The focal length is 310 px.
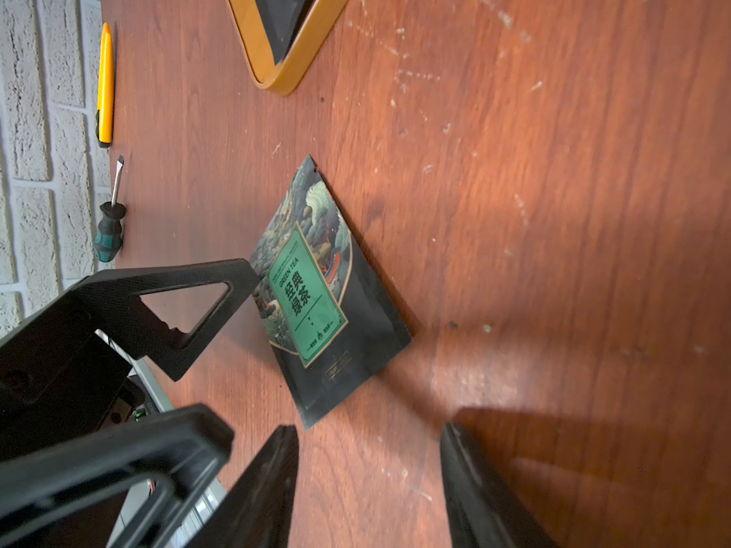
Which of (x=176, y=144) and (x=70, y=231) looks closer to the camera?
(x=176, y=144)

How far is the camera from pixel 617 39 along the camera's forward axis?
6.2cm

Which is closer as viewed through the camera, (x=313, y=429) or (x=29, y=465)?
(x=29, y=465)

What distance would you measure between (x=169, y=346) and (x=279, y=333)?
6.4cm

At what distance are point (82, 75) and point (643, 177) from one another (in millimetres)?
729

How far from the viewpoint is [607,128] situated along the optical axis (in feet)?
0.212

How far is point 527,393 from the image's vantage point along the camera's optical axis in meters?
0.080

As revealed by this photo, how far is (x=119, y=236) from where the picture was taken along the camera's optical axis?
0.432 m

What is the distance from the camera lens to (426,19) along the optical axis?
0.091m

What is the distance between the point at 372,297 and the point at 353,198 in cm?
3.6

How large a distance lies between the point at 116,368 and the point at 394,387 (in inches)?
5.87

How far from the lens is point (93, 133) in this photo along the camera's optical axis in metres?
0.520

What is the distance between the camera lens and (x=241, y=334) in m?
0.188

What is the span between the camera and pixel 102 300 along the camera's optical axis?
0.152 metres

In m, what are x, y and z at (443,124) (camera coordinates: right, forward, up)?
(0.023, 0.090, 0.041)

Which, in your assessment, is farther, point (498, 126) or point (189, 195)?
point (189, 195)

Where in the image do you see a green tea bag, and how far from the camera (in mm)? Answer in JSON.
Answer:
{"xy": [321, 295], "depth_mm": 133}

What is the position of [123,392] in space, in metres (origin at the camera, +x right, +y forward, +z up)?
(-0.130, 0.169, -0.060)
